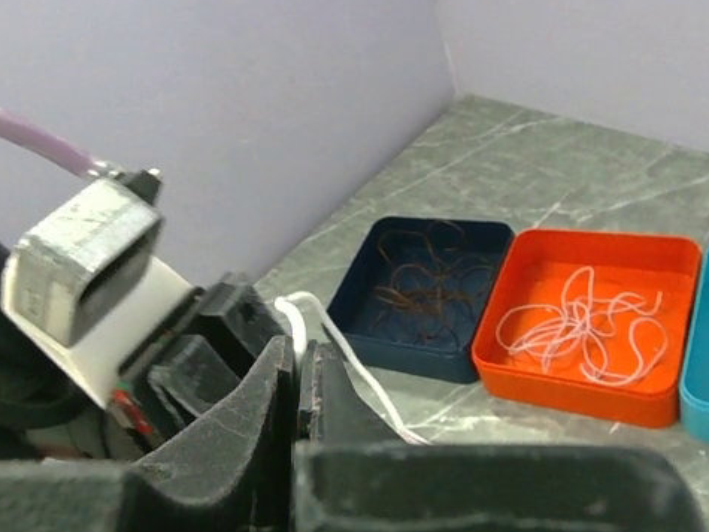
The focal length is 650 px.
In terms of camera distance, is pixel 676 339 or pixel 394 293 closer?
pixel 676 339

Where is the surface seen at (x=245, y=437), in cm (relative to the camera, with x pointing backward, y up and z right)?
(-8.6, -2.3, -1.5)

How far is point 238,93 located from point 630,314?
528 mm

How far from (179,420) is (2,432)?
0.118 meters

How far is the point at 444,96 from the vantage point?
1060mm

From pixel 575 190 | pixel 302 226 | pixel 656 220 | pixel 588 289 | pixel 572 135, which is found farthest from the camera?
pixel 302 226

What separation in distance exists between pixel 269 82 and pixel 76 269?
27.38 inches

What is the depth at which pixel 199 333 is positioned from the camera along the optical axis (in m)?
0.234

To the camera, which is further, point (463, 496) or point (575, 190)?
point (575, 190)

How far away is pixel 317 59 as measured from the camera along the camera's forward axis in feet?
2.879

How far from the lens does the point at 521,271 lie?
0.740m

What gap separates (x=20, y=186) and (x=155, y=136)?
0.536 ft

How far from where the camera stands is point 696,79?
2.421 feet

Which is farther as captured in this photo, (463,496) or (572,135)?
(572,135)

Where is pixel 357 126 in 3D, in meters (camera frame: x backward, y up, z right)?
(-0.966, 0.207, 0.003)

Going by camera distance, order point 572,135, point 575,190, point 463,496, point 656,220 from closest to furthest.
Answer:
point 463,496 < point 656,220 < point 575,190 < point 572,135

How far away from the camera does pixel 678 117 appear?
31.02 inches

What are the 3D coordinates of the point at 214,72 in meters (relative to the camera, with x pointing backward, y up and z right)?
(-0.789, 0.236, -0.173)

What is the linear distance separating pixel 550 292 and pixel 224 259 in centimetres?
43.4

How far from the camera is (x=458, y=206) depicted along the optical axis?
0.876 meters

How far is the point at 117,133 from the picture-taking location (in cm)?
73.7

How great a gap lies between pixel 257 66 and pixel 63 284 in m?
0.682

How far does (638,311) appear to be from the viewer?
66.7 cm
